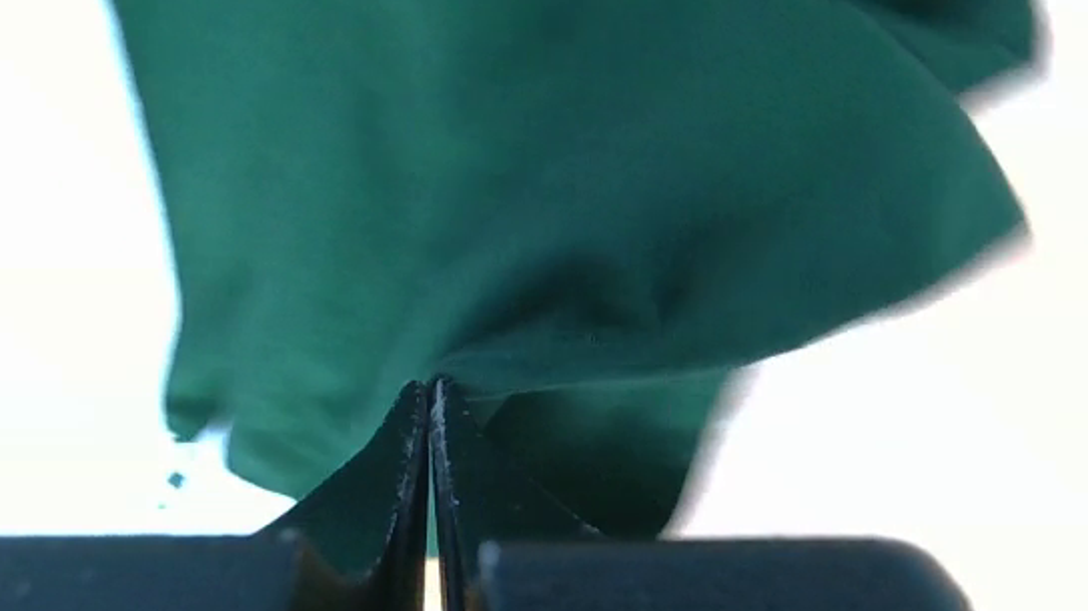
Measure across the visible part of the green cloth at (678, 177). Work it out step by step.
Physical size ≈ 22.7 cm
Opposite edges: (159, 177), (1002, 177)
Size in the image = 1002 - 159 = 843 px
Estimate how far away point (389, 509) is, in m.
0.086
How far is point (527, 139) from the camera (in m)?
0.186
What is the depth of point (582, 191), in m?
0.183
